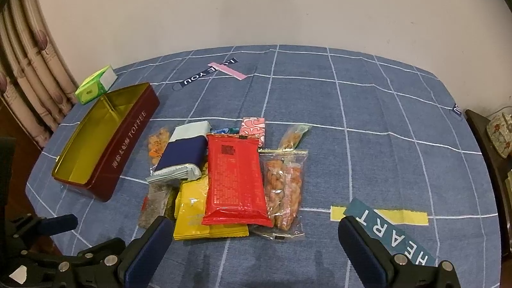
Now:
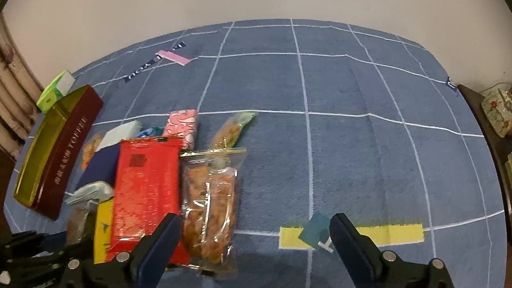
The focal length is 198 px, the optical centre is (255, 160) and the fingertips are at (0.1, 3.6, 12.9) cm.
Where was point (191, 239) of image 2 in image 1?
[271, 211]
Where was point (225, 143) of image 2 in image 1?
[291, 145]
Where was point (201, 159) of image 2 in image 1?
[275, 155]
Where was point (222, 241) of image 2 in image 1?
[293, 213]
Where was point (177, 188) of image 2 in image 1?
[260, 173]
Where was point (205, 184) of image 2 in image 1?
[279, 173]
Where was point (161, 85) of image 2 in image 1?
[222, 94]
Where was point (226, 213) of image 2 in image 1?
[296, 194]
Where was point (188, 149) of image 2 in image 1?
[262, 147]
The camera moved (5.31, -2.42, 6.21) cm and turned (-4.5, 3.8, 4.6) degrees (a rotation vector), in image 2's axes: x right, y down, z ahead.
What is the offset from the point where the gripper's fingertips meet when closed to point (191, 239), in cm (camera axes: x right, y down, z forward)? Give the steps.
In image 1: (271, 211)
Lens distortion: too large to triangulate
Estimated depth ~ 13.2 cm
Right of the camera ~ -4.7 cm
Down from the camera ~ 5.8 cm
From the fingertips = (right, down, depth) - fingertips = (-4.7, 5.8, 13.2) - (0.1, 3.6, 12.9) = (-4.8, 2.2, 0.3) cm
Would closing now pinch that exact spot? no
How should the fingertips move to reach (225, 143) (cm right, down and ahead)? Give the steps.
In image 1: (291, 145)
Lens distortion: small
Without the rotation = (291, 145) rotated by (4.5, -3.8, -4.6) degrees = (276, 127)
Shift in x = 276 - 225 = 51 px
Pixels from centre = 276 - 255 = 21 px
Depth = (focal length * move right - pixels from centre * move ahead) / shift = (198 * 5.31 - 21 * 6.21) / 51 = (1051.38 - 130.41) / 51 = 920.97 / 51 = 18.1 cm
Right of the camera = (x - centre x) * depth / focal length = (225 - 255) * 18.1 / 198 = -2.7 cm
Down from the camera = (y - centre y) * depth / focal length = (143 - 160) * 18.1 / 198 = -1.6 cm
From the fingertips = (right, down, depth) - fingertips = (-2.7, -1.6, 18.1) - (0.1, 3.6, 12.9) = (-2.8, -5.2, 5.2) cm
Would closing now pinch that exact spot? no
